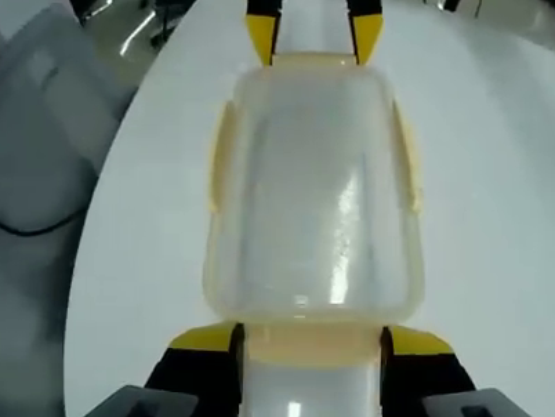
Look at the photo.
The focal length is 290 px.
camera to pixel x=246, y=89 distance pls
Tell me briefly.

It's about 0.192 metres away.

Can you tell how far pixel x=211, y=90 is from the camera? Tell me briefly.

Its depth is about 0.317 metres.

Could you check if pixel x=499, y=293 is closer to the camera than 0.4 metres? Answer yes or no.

yes

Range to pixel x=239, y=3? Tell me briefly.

Estimated at 0.402 metres.

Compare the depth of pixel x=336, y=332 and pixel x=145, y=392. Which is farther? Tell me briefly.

Probably pixel x=336, y=332.

